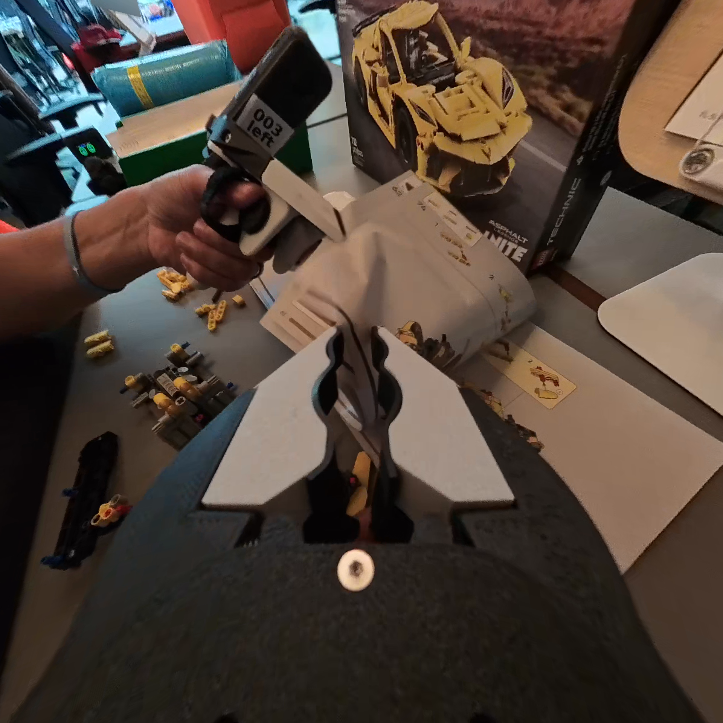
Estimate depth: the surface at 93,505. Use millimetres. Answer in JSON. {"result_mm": 217}
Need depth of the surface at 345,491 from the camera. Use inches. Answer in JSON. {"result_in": 7.9}
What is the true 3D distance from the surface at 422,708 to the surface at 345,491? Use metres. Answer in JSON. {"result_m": 0.170}
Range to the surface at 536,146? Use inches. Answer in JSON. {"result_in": 9.5}
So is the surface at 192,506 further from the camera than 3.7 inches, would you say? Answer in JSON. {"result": false}
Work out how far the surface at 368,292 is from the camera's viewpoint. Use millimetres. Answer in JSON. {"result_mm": 157}
